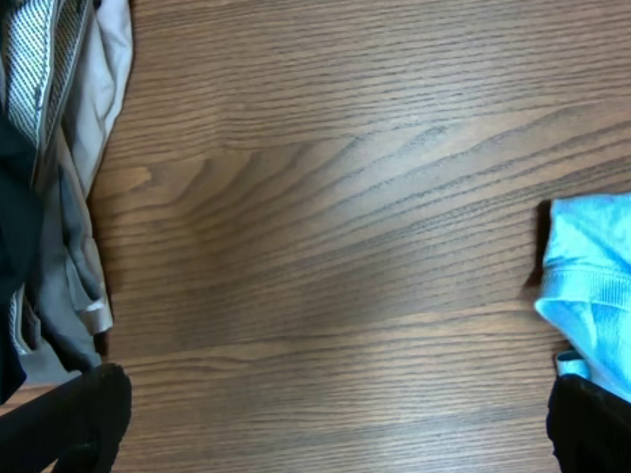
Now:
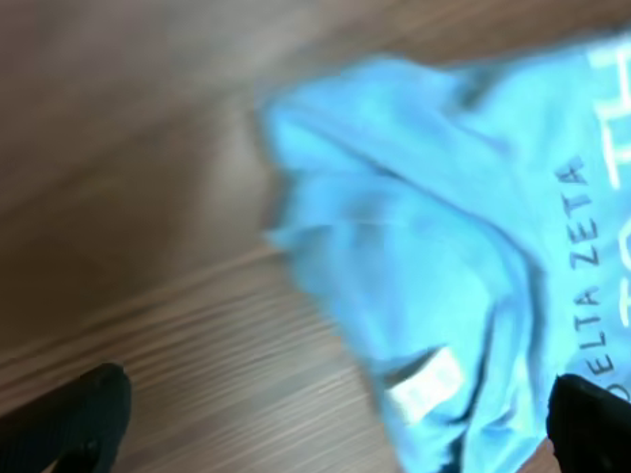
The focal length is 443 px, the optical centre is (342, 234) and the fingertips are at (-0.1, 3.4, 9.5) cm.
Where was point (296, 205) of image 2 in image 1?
[556, 281]
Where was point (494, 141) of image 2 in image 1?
out of view
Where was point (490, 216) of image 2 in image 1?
out of view
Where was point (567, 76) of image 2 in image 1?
out of view
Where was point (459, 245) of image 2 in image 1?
out of view
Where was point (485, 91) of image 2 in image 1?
out of view
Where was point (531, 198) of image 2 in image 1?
out of view
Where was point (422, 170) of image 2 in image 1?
out of view
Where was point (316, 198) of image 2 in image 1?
[575, 280]
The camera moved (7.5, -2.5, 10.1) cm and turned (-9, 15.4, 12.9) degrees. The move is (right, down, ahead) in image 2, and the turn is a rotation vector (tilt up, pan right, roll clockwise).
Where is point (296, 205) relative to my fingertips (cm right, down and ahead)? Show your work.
In image 1: (556, 281)
Lens distortion: small
Without the rotation = (556, 281) rotated by (9, -15.4, -12.9) degrees = (421, 178)
Shift in x = 421 - 296 = 125 px
Pixels from centre = 421 - 342 = 79 px
Depth = (focal length * move right - pixels from centre * move ahead) / shift = (443 * 7.5 - 79 * 10.1) / 125 = (3322.5 - 797.9) / 125 = 2524.6 / 125 = 20.2 cm
Right of the camera = (x - centre x) * depth / focal length = (296 - 342) * 20.2 / 443 = -2.1 cm
Down from the camera = (y - centre y) * depth / focal length = (205 - 234) * 20.2 / 443 = -1.3 cm
Offset = (right, down, depth) - fingertips = (-2.1, -1.3, 20.2) - (-0.1, 3.4, 9.5) = (-2.0, -4.7, 10.7) cm
Between the fingers? no
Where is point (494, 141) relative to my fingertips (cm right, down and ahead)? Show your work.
In image 1: out of view, so can't triangulate
Estimated depth ≈ 19.5 cm
Right of the camera = (x - centre x) * depth / focal length = (494 - 342) * 19.5 / 443 = 6.7 cm
Down from the camera = (y - centre y) * depth / focal length = (141 - 234) * 19.5 / 443 = -4.1 cm
Offset = (right, down, depth) - fingertips = (6.7, -4.1, 19.5) - (-0.1, 3.4, 9.5) = (6.8, -7.5, 10.0) cm
Between the fingers? no
